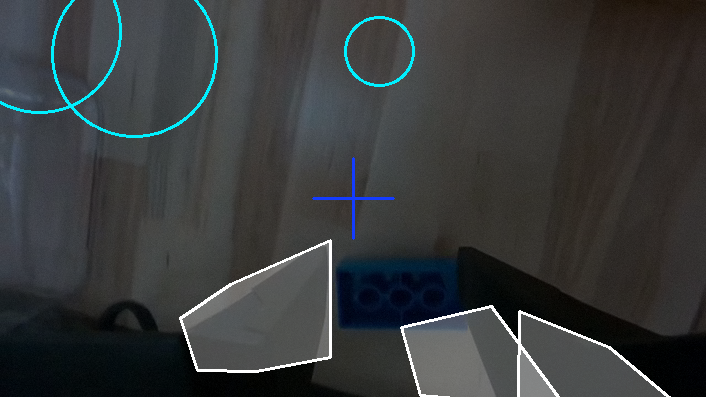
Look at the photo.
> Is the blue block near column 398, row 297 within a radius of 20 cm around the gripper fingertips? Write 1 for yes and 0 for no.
1
